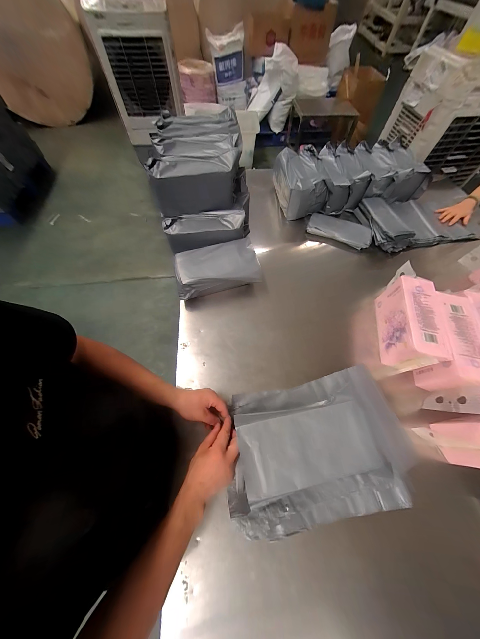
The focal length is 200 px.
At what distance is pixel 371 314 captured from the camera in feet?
2.339

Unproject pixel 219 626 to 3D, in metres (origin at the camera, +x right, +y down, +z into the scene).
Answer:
(-0.037, 0.560, 0.367)

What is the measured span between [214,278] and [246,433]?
1.401 feet

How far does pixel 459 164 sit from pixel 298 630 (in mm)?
2239

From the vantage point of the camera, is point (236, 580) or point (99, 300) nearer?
point (236, 580)

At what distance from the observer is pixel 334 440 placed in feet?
1.354

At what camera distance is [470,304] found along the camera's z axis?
55.6 centimetres

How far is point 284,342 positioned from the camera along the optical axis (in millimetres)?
638

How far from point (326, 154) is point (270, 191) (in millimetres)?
279

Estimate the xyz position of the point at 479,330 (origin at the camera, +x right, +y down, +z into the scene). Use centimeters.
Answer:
(61.8, 2.9, 52.0)

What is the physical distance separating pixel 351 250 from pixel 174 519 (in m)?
0.968

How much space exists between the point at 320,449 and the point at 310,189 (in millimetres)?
860

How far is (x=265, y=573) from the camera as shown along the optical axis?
39.3 centimetres

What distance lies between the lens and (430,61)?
110.2 cm

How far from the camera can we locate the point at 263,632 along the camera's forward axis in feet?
1.192

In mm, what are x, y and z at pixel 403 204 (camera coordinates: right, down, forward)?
(774, -546, 953)

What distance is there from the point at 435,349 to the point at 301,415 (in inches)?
14.50

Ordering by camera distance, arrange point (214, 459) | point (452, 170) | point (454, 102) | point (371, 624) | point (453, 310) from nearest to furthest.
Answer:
point (214, 459) → point (453, 310) → point (371, 624) → point (454, 102) → point (452, 170)

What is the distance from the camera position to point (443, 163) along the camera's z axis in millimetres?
1247

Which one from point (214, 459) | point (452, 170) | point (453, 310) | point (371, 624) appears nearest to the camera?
point (214, 459)

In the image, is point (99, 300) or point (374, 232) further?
point (99, 300)

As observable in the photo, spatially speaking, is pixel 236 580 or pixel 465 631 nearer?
pixel 236 580

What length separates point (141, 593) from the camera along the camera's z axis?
0.270 meters
